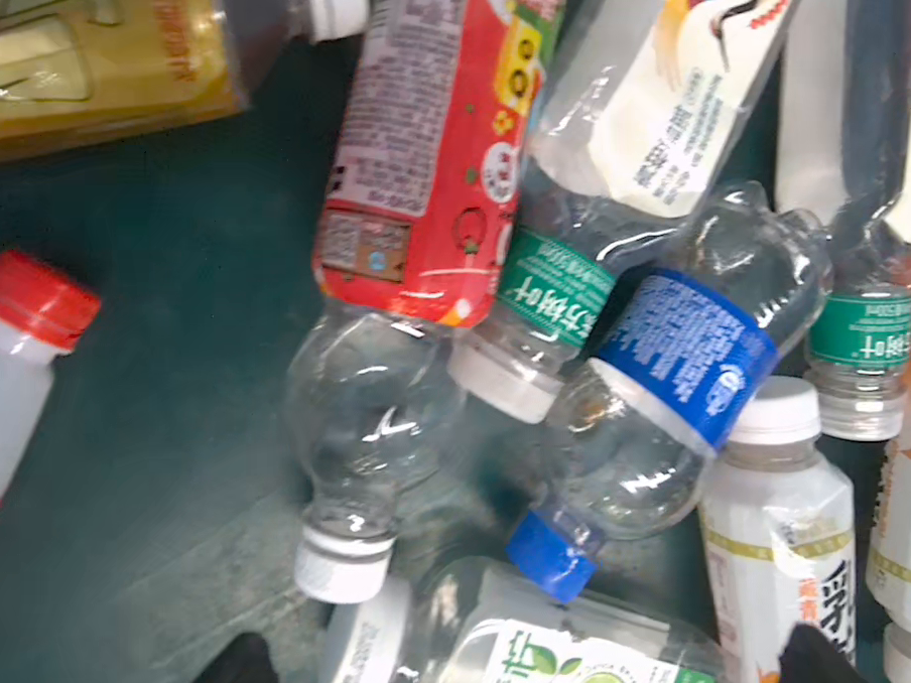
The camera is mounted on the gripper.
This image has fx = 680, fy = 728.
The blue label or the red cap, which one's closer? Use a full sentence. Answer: The nearer to the camera, of the red cap and the blue label, is the red cap.
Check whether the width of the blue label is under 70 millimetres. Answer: Yes
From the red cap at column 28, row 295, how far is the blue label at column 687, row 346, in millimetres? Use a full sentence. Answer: The direct distance between the red cap at column 28, row 295 and the blue label at column 687, row 346 works out to 202 millimetres.
